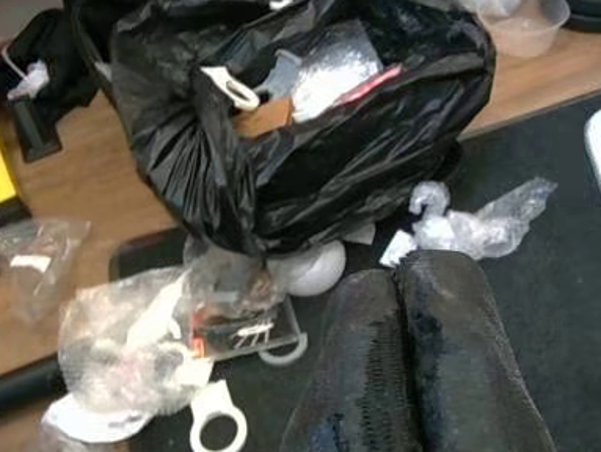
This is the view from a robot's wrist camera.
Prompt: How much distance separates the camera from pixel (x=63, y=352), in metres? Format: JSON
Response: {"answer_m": 0.790}

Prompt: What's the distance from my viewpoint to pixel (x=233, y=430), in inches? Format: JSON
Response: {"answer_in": 29.5}

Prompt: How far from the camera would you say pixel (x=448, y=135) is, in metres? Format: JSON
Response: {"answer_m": 0.842}

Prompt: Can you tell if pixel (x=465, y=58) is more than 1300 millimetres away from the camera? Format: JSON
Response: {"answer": false}

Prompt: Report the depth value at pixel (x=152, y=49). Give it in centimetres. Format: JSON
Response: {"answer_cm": 91.1}

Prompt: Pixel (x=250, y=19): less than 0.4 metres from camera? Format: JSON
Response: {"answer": false}

